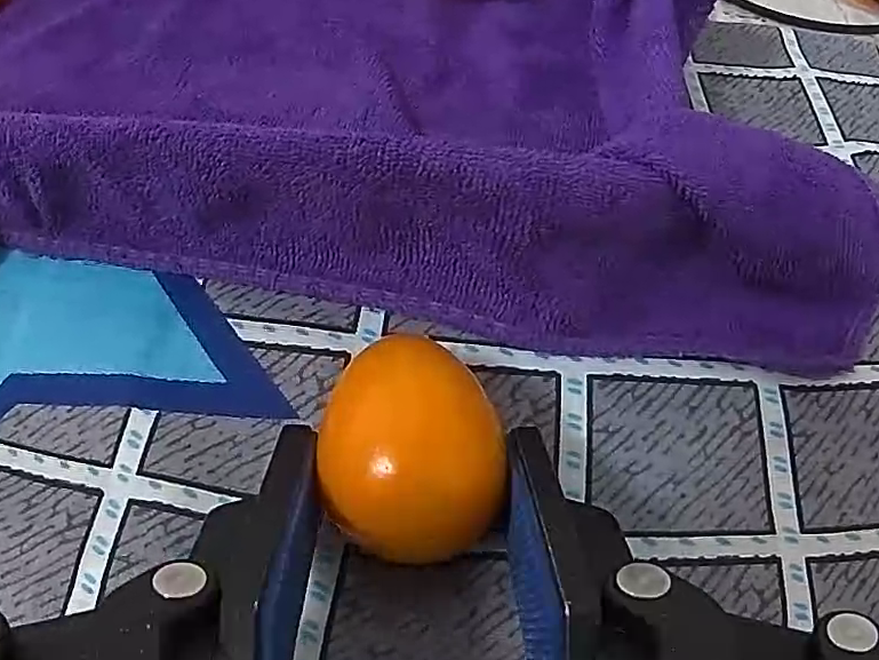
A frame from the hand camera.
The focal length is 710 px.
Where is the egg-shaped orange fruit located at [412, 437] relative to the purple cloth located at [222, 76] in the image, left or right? Right.
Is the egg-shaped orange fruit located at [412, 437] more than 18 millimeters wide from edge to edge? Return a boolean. True
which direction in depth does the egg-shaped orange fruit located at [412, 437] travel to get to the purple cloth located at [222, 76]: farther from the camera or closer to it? Farther.
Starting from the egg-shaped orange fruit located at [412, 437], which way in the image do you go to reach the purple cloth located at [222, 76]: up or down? Up.
